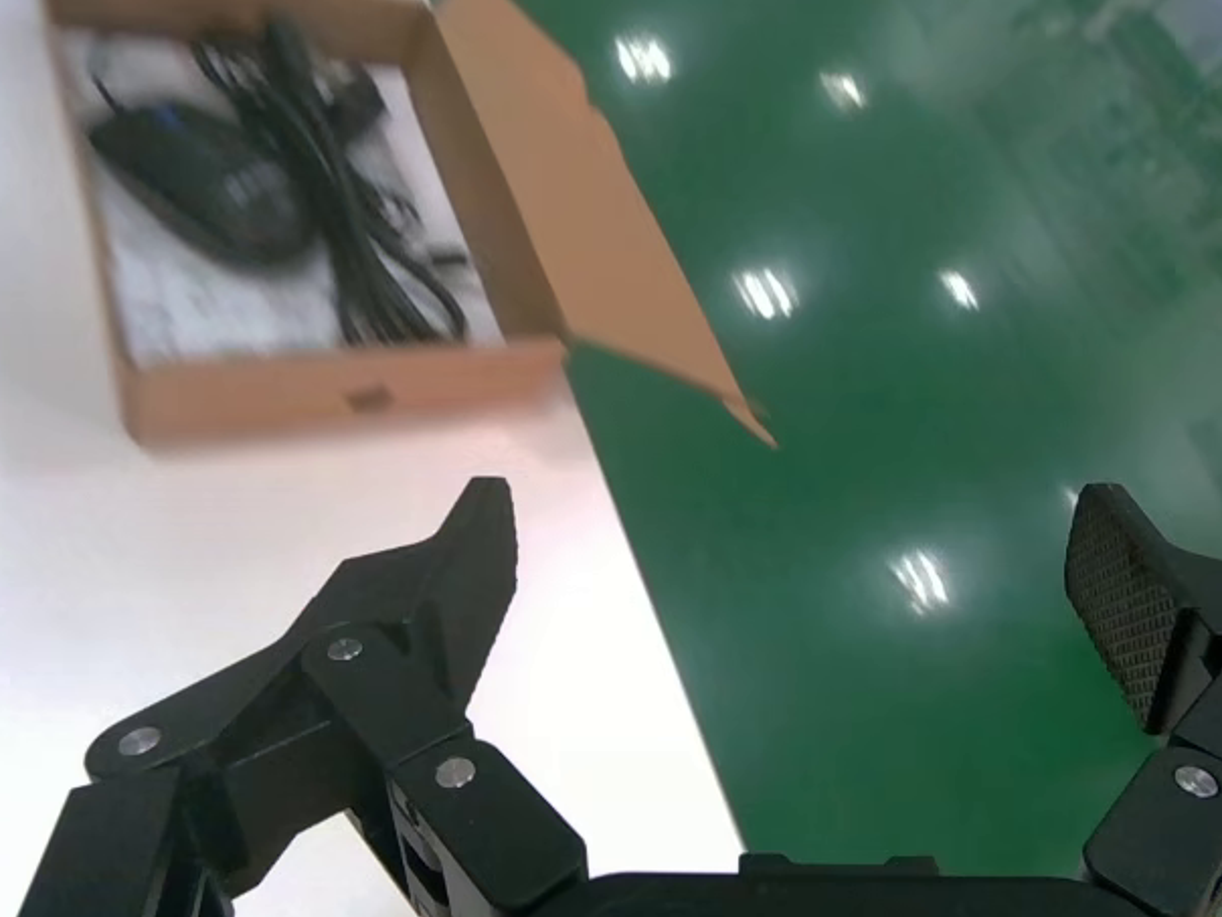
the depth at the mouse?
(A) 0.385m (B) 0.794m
A
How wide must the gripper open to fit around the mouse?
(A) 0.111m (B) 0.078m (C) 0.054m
C
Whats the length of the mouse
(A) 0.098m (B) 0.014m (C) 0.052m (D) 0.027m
A
